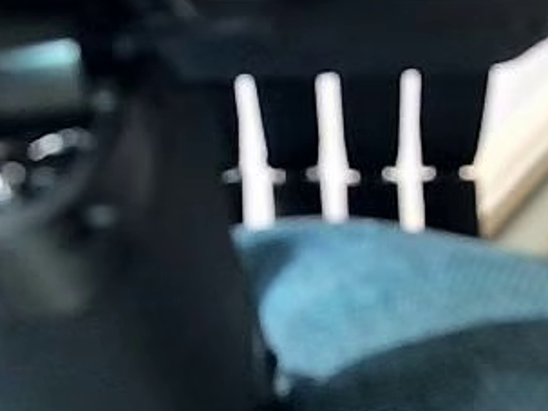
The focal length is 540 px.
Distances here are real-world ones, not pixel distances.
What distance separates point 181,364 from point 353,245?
5.1 centimetres

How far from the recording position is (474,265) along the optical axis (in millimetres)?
92

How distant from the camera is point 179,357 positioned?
6.9 cm

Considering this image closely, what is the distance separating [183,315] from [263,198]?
9.5 cm

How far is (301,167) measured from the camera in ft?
0.49

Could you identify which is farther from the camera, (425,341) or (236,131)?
(236,131)

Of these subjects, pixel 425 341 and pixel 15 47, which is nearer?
pixel 15 47

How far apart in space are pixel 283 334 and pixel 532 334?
45mm

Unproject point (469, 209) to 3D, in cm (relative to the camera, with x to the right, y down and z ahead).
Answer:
(5.3, 0.1, 14.3)

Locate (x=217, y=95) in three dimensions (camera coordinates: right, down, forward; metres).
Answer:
(-0.011, -0.022, 0.108)

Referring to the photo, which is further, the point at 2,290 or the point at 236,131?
the point at 236,131

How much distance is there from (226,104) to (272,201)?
4.4 cm

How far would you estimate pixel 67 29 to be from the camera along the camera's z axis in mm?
56

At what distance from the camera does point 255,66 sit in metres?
0.07

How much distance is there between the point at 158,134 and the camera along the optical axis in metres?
0.06

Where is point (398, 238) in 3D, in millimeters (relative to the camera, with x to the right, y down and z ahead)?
(25, 7, 106)

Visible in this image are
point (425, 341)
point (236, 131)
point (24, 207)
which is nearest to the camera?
point (24, 207)

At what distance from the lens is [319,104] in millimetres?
140

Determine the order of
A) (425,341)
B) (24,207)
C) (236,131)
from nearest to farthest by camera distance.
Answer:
1. (24,207)
2. (425,341)
3. (236,131)

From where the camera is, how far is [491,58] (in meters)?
0.07

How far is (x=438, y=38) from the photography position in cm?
6.2

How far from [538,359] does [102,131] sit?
2.50 inches
